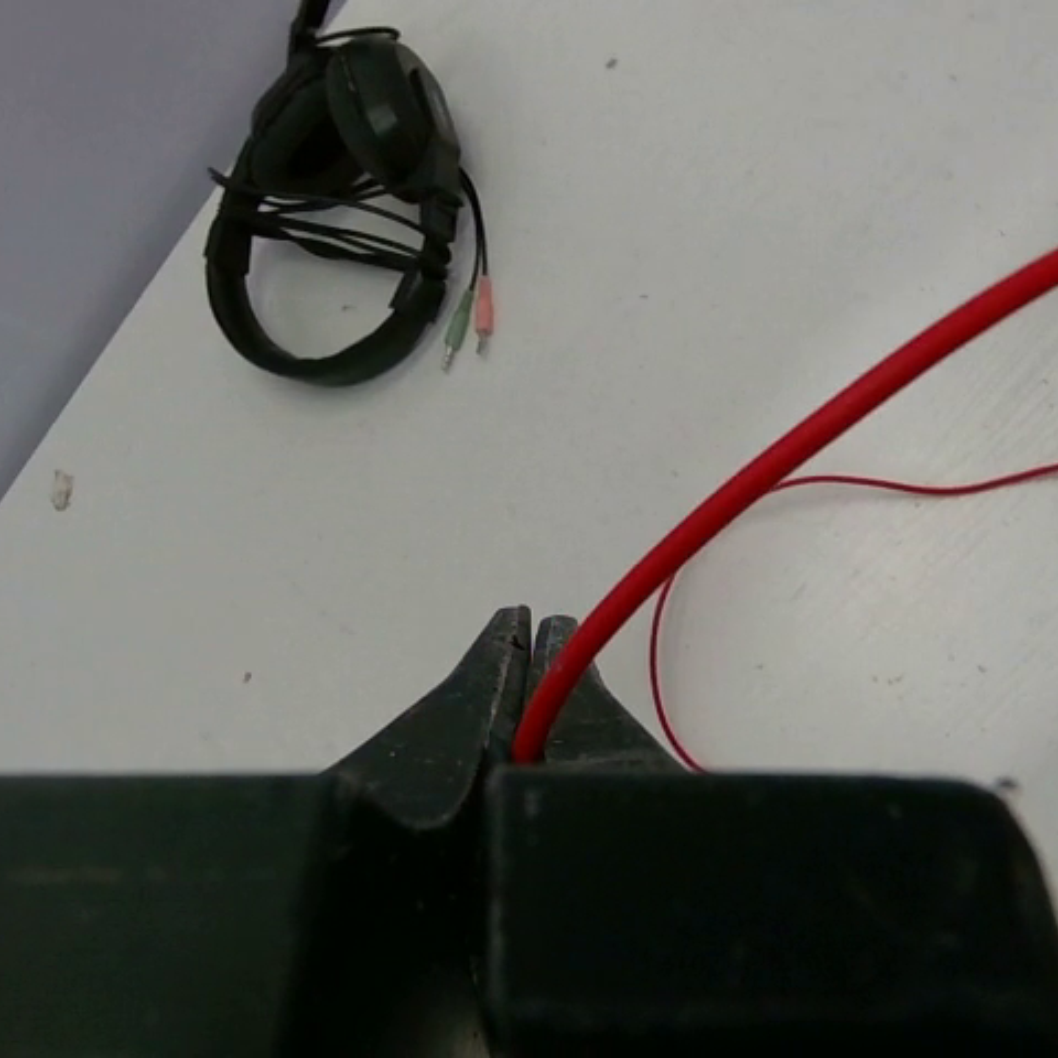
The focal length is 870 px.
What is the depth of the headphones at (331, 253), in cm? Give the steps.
Real size ~ 18.6 cm
Endpoints: (270, 370), (427, 72)
Size in pixels = sqrt((427 - 270)**2 + (370 - 72)**2) = 337 px
Distance from the camera = focal length * real size / size in pixels = 870 * 18.6 / 337 = 48.0 cm
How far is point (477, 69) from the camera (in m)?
0.516
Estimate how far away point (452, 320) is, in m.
0.484
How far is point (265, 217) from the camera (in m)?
0.504
